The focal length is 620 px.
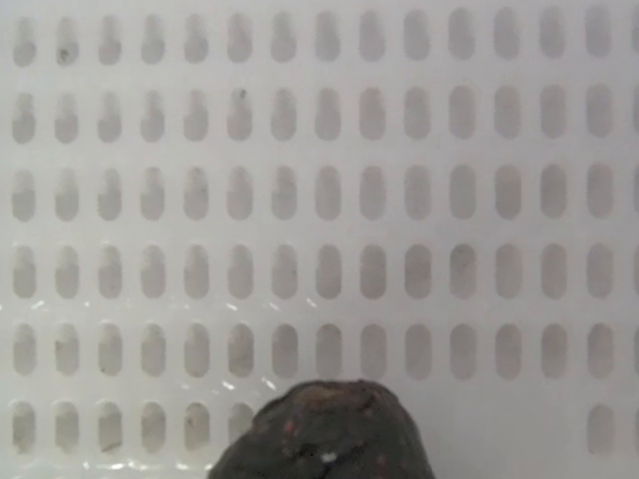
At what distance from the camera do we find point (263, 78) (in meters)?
0.14

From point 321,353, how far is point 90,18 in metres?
0.09

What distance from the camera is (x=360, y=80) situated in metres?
0.14

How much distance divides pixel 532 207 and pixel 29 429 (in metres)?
0.12

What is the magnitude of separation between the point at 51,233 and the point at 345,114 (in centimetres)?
7.0

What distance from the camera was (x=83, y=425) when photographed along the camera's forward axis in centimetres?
13.5

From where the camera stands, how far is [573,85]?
13.7 centimetres

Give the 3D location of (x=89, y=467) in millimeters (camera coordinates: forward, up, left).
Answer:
(135, -47, 51)

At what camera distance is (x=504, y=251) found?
13.4 centimetres

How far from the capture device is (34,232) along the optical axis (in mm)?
139

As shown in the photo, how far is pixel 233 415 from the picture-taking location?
134 millimetres

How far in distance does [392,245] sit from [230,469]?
58mm

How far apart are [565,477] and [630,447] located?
15 mm

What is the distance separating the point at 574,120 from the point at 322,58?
0.06 m

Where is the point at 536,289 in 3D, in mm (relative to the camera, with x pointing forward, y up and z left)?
(133, -10, -47)

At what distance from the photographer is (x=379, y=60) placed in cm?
13.9

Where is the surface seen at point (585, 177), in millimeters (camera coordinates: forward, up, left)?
(135, 12, -58)

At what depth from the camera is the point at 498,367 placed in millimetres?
132
